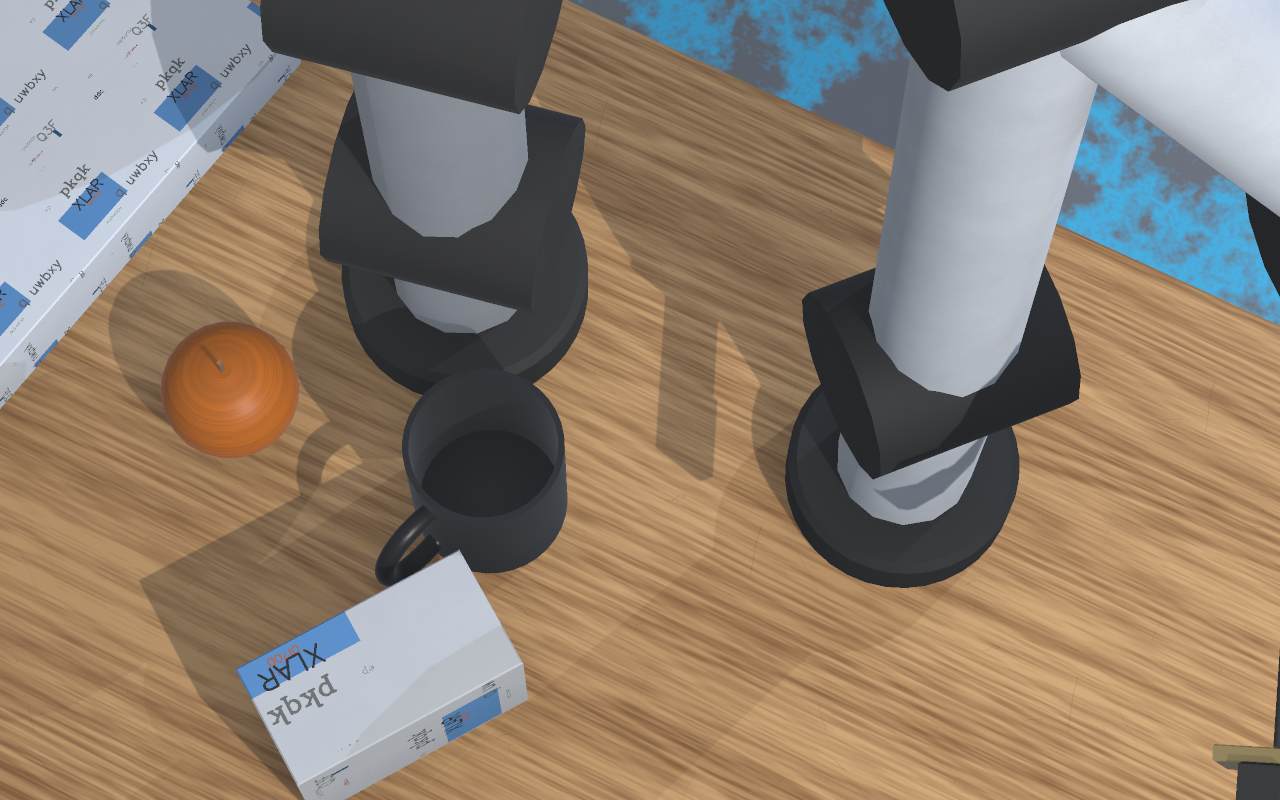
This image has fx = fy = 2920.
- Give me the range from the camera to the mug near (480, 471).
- Around 1.46 m
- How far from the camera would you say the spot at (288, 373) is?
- Around 1.43 m
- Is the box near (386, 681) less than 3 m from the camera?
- Yes
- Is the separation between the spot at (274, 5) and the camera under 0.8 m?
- No
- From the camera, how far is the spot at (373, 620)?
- Around 1.36 m
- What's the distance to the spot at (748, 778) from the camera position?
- Around 1.41 m
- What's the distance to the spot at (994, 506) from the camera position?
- Around 1.42 m
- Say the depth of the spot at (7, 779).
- Around 1.41 m
